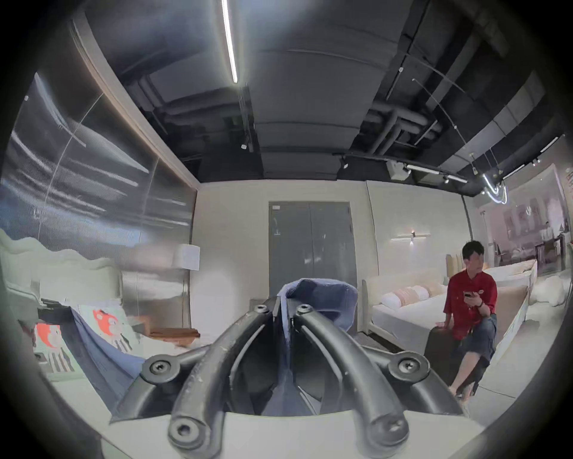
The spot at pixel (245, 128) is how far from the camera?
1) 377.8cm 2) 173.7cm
2) 173.7cm
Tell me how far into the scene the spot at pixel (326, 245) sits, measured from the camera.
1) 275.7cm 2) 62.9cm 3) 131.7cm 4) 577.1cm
1) 275.7cm
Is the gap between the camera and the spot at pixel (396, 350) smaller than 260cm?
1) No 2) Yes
2) Yes
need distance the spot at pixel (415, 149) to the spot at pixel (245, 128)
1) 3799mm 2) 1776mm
1) 3799mm
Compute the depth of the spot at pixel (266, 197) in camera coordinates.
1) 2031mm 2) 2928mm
2) 2928mm
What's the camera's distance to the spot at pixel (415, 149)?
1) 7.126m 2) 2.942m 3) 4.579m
2) 2.942m
